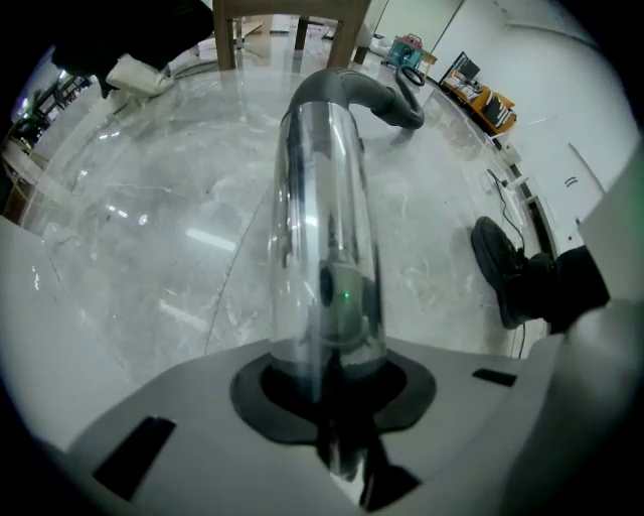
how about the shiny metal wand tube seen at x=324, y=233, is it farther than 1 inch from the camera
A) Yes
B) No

A) Yes

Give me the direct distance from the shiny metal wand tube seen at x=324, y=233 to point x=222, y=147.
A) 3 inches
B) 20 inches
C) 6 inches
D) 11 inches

D) 11 inches

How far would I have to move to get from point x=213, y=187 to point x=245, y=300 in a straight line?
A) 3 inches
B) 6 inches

B) 6 inches

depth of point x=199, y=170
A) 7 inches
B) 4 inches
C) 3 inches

A) 7 inches

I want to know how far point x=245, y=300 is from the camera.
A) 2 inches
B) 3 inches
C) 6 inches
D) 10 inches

C) 6 inches

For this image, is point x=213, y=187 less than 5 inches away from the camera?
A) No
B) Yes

A) No

